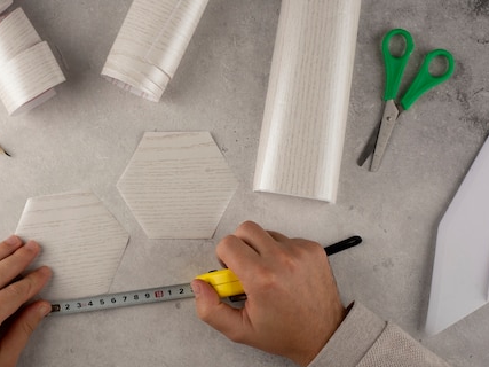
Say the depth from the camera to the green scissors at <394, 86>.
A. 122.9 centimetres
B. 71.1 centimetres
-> B. 71.1 centimetres
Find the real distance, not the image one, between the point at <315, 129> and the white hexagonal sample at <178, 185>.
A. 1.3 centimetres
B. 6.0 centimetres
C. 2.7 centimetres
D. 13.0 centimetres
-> D. 13.0 centimetres
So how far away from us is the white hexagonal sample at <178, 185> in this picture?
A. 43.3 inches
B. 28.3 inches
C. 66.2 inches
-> B. 28.3 inches
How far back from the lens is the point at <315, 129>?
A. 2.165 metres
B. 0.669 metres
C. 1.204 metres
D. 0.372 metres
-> B. 0.669 metres
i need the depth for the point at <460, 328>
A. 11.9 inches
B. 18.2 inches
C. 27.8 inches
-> C. 27.8 inches
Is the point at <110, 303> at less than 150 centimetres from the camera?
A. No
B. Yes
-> B. Yes
